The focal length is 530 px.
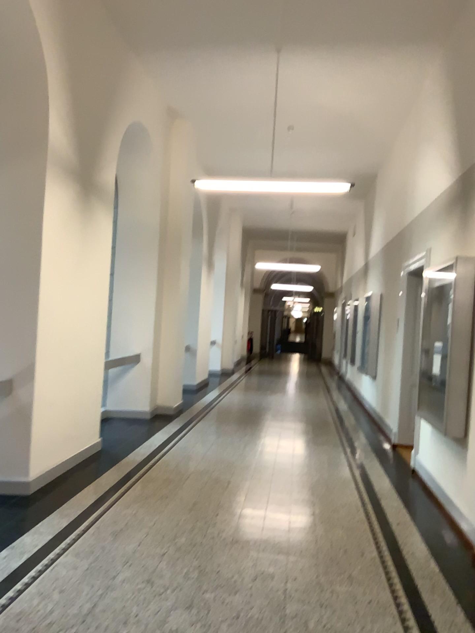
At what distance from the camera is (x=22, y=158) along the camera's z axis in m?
4.38

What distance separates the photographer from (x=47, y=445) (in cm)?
469

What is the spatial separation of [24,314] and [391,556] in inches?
133

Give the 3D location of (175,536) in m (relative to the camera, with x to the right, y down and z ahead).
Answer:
(-0.44, 1.55, 3.70)

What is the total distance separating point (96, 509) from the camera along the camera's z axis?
13.4 feet

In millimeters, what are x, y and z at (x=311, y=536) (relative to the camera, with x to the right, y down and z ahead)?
(532, 1613, 3840)

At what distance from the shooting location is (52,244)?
459 centimetres

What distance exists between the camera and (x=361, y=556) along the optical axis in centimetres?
357

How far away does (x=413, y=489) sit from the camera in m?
4.91

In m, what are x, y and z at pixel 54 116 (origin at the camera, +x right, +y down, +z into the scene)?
(-1.56, -1.69, 4.49)

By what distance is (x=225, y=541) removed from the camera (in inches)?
144

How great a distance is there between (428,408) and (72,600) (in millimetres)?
3405

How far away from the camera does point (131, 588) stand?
2.98 meters

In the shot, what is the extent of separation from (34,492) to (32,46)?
3676mm

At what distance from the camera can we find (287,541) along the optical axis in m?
3.73

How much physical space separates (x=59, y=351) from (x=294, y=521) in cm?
254
